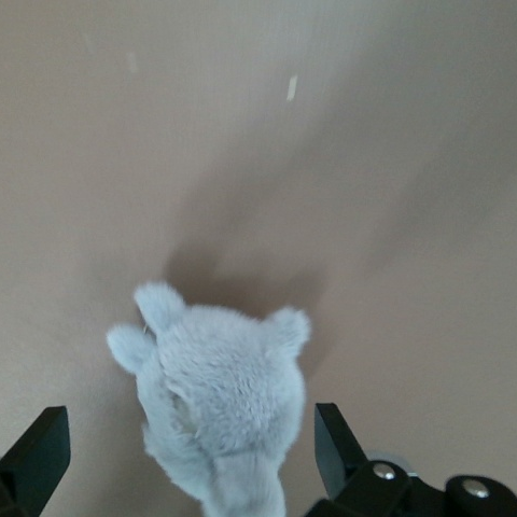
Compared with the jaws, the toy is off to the right.
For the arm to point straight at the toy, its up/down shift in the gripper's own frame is 0.5 centimetres up.
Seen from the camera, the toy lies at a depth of 16.3 centimetres.
